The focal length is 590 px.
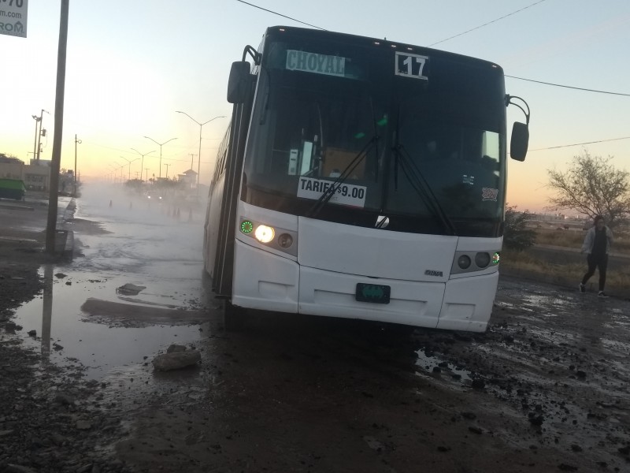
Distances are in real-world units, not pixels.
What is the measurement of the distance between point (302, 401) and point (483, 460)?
4.81 ft

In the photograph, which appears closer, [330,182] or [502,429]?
[502,429]

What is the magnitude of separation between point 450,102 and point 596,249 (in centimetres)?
1004

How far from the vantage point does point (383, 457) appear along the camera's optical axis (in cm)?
371

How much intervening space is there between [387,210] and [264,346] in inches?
80.3

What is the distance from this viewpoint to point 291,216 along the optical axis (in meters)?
5.45

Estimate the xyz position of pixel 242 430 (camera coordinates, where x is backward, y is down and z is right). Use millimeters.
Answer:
(-3930, 1303, -484)

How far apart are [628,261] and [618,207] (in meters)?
15.1

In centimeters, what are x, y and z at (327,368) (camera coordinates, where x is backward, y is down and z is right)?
(-571, 129, 13)

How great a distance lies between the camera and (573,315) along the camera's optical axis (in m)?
10.8

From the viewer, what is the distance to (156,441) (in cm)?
362

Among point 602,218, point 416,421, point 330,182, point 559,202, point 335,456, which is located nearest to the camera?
point 335,456

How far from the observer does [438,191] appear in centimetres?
564

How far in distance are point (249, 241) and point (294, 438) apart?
2181 mm

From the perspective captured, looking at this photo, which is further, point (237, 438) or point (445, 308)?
point (445, 308)

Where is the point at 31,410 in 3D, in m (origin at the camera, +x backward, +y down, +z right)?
(-3.96, 1.18, -1.92)

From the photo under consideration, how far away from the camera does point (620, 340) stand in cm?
856

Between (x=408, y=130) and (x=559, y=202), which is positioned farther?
(x=559, y=202)

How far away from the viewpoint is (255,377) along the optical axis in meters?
5.16

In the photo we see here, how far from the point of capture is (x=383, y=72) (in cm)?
580

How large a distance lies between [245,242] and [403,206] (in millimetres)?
1544

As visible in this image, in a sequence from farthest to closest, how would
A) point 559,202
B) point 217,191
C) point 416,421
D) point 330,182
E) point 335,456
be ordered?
point 559,202 → point 217,191 → point 330,182 → point 416,421 → point 335,456

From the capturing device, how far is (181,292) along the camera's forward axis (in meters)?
9.61
